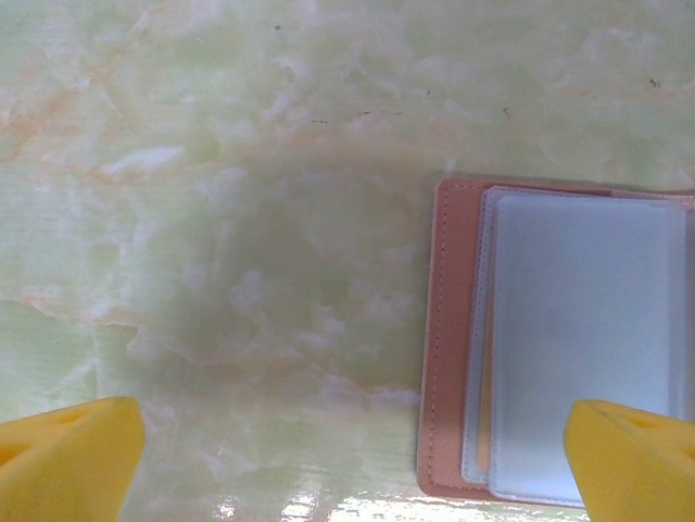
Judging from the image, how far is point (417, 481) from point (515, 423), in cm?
3.8 centimetres
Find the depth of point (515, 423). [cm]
13.8 centimetres
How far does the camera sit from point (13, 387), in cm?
15.1 centimetres
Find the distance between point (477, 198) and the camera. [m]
0.148 metres
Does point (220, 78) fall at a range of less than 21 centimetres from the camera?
Yes
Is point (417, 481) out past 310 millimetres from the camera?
No
